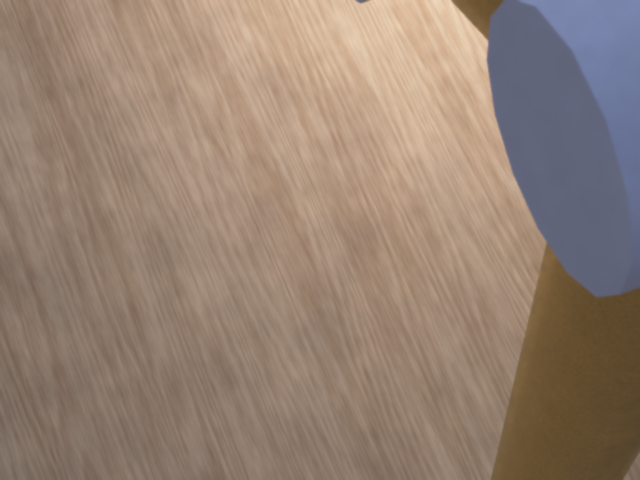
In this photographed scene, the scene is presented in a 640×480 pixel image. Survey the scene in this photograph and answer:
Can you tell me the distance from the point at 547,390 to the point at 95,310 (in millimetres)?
614

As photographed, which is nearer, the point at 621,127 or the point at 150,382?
the point at 621,127

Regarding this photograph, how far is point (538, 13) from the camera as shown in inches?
10.36

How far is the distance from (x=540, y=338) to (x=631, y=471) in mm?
576

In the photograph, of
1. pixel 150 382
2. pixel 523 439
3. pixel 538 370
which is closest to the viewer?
pixel 538 370

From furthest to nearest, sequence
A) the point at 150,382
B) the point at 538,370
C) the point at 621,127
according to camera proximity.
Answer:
the point at 150,382 > the point at 538,370 > the point at 621,127

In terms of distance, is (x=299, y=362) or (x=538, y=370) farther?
(x=299, y=362)

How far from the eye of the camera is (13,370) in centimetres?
95.9

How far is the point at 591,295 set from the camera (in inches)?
13.65

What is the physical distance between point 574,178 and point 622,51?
0.126 feet

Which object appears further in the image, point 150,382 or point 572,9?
point 150,382

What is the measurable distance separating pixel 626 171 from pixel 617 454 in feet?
0.81

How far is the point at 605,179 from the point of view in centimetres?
25.9

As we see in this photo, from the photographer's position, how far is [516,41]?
11.20 inches

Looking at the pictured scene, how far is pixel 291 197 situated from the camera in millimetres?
1007

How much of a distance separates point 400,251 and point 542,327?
592 millimetres

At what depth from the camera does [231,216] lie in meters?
1.00

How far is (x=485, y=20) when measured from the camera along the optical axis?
33.3 centimetres

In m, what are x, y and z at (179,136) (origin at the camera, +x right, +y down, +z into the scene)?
(-0.128, -0.094, 1.024)

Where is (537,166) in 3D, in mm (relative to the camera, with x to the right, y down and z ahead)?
(58, -20, 303)

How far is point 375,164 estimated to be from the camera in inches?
40.01

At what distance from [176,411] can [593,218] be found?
71.4cm

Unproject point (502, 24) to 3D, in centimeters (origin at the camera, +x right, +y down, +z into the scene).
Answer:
(4.7, -5.5, 29.0)
